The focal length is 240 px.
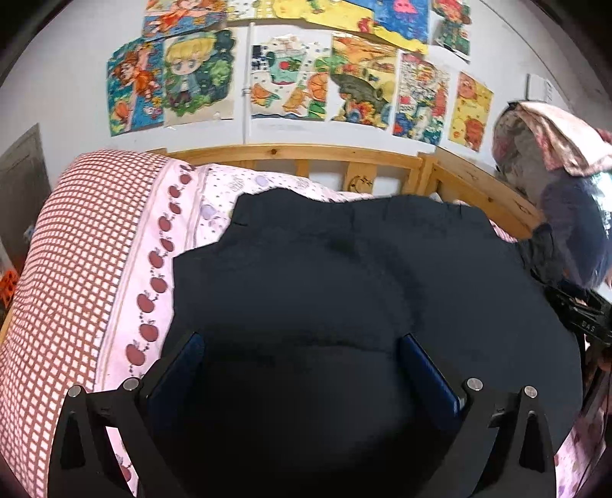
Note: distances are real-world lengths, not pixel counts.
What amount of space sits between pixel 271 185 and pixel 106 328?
27.7 cm

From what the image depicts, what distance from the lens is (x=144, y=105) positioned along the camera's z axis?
543 mm

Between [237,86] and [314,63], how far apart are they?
0.890 feet

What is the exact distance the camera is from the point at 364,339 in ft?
0.378

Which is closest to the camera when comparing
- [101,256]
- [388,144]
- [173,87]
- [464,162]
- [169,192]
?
[101,256]

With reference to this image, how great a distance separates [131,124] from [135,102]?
0.087 meters

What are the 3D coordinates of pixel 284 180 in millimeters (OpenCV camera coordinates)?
(-28, -131, 342)

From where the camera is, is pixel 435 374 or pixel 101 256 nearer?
pixel 435 374

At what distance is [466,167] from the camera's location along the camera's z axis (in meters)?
0.655

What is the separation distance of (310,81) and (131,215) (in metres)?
0.738

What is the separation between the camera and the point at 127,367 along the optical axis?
0.134 meters

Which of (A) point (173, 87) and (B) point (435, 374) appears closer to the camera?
(B) point (435, 374)

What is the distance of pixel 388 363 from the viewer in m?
0.104

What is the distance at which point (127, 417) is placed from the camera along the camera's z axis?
4.5 centimetres

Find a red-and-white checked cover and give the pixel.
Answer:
[58,287]

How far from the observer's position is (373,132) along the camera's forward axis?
30.41 inches

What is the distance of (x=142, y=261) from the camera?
195 millimetres

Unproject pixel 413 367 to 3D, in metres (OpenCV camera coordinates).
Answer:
(0.052, 0.047, 0.094)
